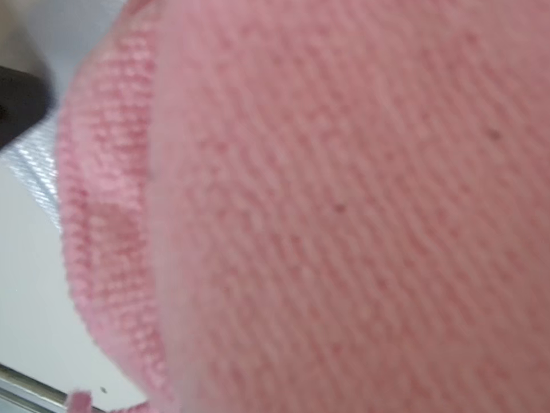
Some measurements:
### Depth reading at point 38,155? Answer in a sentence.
In this image, the depth of point 38,155 is roughly 16.5 cm.

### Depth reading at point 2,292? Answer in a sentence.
In this image, the depth of point 2,292 is roughly 21.2 cm.

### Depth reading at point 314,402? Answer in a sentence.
In this image, the depth of point 314,402 is roughly 6.3 cm.

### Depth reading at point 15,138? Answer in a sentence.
In this image, the depth of point 15,138 is roughly 13.9 cm.

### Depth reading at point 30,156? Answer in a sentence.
In this image, the depth of point 30,156 is roughly 16.6 cm.

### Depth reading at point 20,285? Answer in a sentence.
In this image, the depth of point 20,285 is roughly 20.5 cm.

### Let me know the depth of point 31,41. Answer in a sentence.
Judging by eye, point 31,41 is 14.3 cm from the camera.

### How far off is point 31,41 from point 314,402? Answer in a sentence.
Measured in 3D, the distance from point 314,402 to point 31,41 is 15.0 cm.

